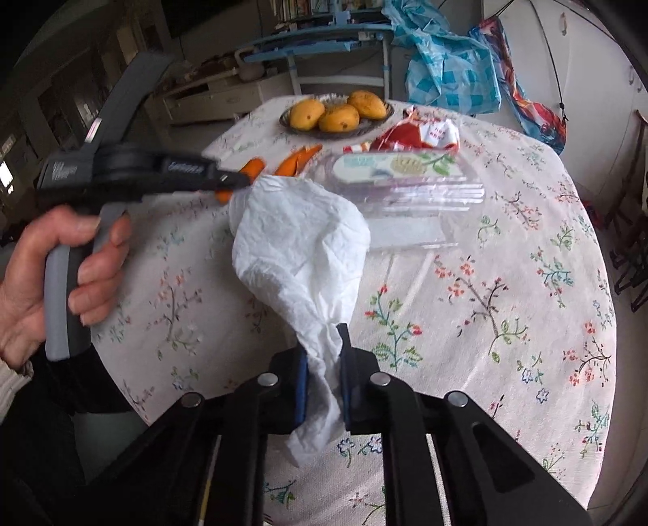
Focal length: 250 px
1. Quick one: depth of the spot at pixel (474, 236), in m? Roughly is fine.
~0.17 m.
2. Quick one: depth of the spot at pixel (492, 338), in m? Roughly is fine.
~0.12 m.
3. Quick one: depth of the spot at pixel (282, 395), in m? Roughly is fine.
~0.07 m.
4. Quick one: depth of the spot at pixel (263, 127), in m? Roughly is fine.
~0.32 m.
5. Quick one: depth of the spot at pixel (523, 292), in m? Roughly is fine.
~0.13 m.
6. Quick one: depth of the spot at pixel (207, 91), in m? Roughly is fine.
~1.38 m.
